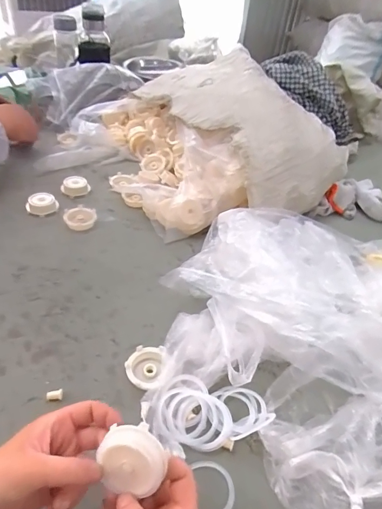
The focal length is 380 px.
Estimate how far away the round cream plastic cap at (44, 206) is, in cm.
67.7
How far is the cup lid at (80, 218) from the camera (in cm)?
66.8
